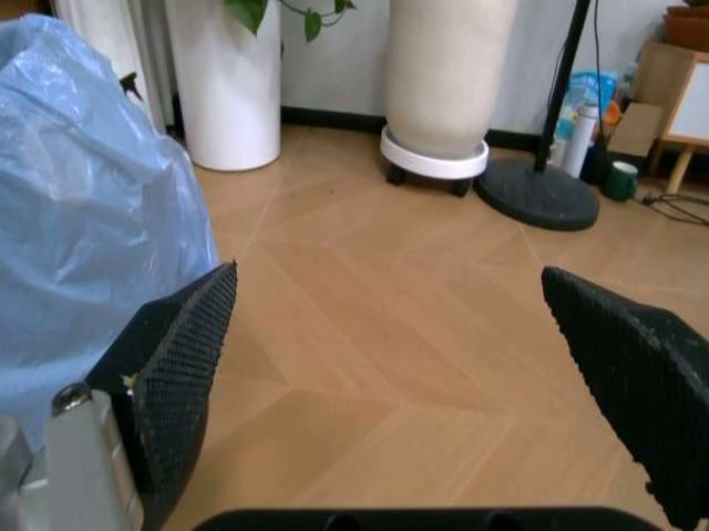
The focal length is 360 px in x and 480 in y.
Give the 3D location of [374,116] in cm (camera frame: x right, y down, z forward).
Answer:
(10.9, -52.6, 166.1)

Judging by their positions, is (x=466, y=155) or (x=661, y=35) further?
(x=661, y=35)

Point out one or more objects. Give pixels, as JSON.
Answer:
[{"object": "blue bag", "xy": [89, 221]}]

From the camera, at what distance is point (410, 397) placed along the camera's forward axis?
0.647 metres

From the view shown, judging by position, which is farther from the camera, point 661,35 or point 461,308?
point 661,35

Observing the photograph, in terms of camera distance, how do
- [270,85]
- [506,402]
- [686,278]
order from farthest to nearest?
[270,85] > [686,278] > [506,402]

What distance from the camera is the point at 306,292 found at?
0.831 m

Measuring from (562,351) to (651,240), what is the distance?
25.33 inches

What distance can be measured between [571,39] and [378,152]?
71.4 centimetres

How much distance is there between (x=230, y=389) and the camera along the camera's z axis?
630 mm

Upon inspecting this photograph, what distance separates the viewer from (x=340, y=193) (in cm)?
120.7

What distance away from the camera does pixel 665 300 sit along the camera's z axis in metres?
0.899

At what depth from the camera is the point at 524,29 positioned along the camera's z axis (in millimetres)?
1463

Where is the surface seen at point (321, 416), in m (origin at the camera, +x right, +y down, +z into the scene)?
(-0.050, 0.188, 0.608)

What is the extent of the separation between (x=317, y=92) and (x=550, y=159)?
1.024m

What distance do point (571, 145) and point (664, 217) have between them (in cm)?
35.4

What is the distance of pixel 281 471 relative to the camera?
0.537 meters

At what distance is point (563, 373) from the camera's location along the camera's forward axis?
0.712 metres
